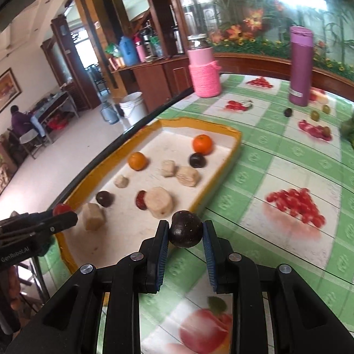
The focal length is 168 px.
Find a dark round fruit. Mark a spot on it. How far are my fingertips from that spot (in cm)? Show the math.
Where the fingertips would meet: pixel (184, 227), depth ≈ 12.9 cm
Dark round fruit: pixel (185, 229), depth ≈ 10.9 cm
Forward = object depth - fingertip depth = 10.9 - 12.9 = -2.0 cm
Right of the fingertips ≈ 0.0 cm
Down from the fingertips ≈ -0.4 cm
Straight-line distance = √(forward² + right² + down²) = √((-2.0)² + 0.0² + (-0.4)²) = 2.0 cm
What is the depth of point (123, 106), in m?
1.69
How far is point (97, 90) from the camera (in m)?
3.45
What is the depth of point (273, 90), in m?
0.41
